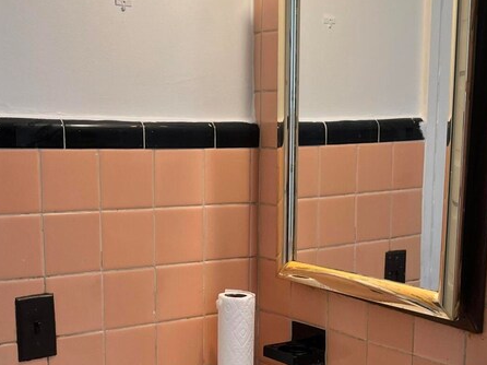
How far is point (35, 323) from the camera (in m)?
1.48
